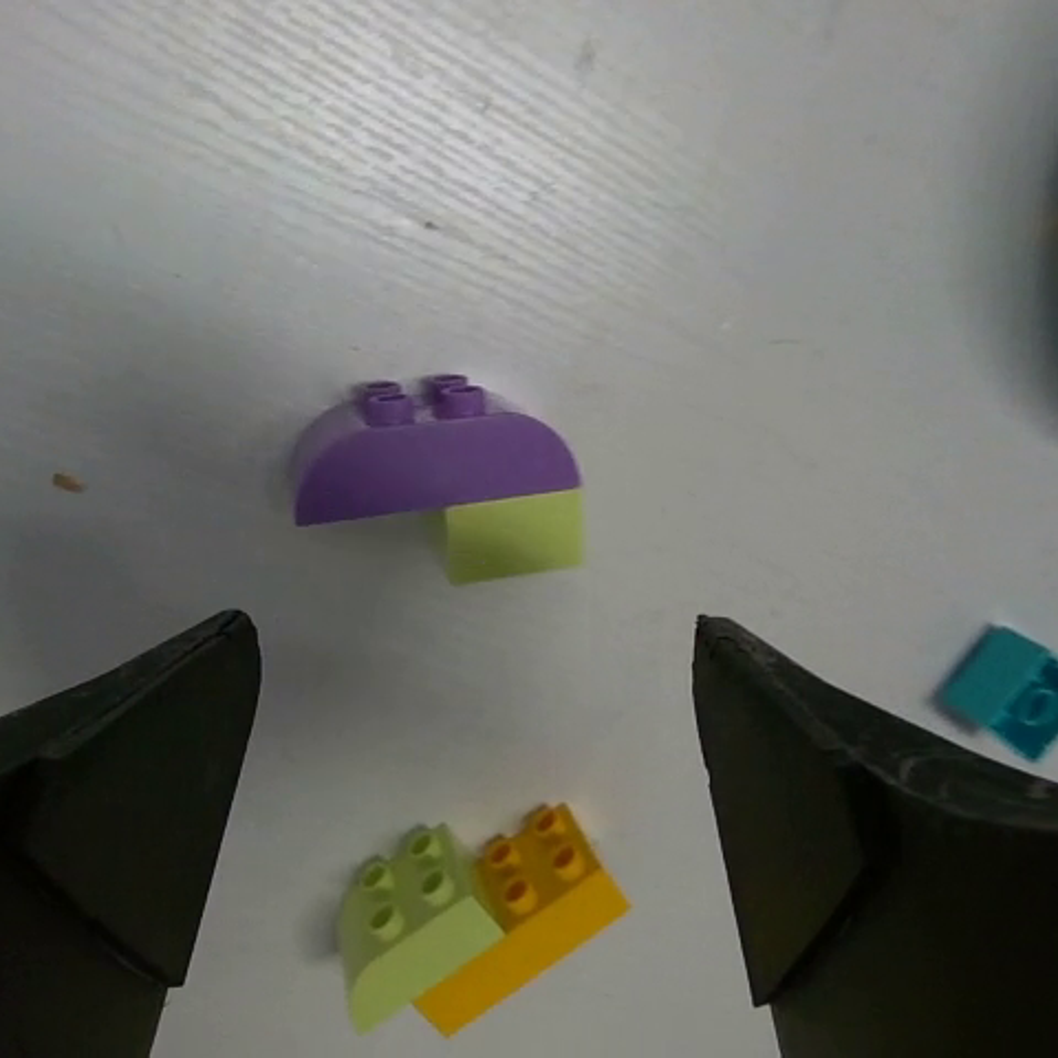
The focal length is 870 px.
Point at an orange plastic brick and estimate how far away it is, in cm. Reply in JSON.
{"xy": [552, 893], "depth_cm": 23.8}
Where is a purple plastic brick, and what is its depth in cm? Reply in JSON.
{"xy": [391, 450], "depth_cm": 18.2}
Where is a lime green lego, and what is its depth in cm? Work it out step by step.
Location: (415, 920)
Edge pixels: (345, 963), (473, 873)
Span in the image = sqrt((473 - 345)^2 + (963 - 873)^2) = 156 px
Real span ≈ 4.3 cm
Depth = focal length * real span / span in the image = 870 * 4.3 / 156 = 24.0 cm
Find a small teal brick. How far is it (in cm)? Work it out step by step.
Location: (1012, 688)
Edge pixels: (989, 725), (1048, 651)
Span in the image = sqrt((1048 - 989)^2 + (725 - 651)^2) = 95 px
Real span ≈ 2.9 cm
Depth = focal length * real span / span in the image = 870 * 2.9 / 95 = 26.6 cm
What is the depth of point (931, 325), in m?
0.244
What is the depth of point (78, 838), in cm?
8.9
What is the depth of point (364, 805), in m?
0.246
